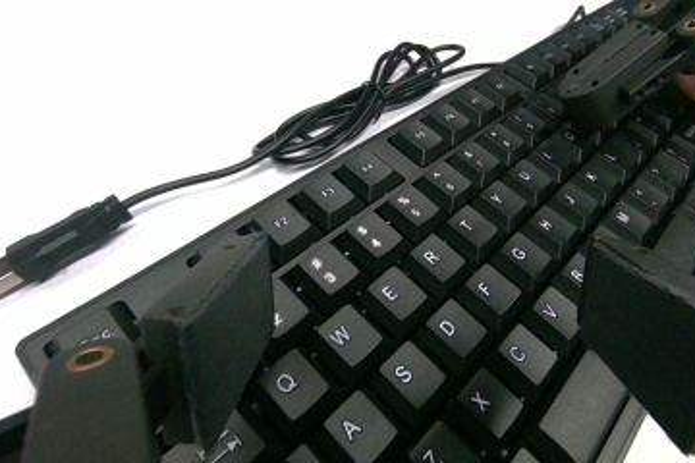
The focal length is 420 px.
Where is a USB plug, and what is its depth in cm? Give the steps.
Pixel: (51, 247)
Edge pixels: (42, 233), (60, 267)
Size in pixels = √((60 - 42)² + (267 - 233)²) = 38 px
Actual size ≈ 1.2 cm
Depth = focal length × actual size / size in pixels = 420 × 1.2 / 38 = 13.3 cm
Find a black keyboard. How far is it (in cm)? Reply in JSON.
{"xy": [427, 367], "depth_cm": 11.2}
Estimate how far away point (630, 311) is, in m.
0.077
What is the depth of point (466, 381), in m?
0.116
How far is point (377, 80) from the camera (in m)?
0.206
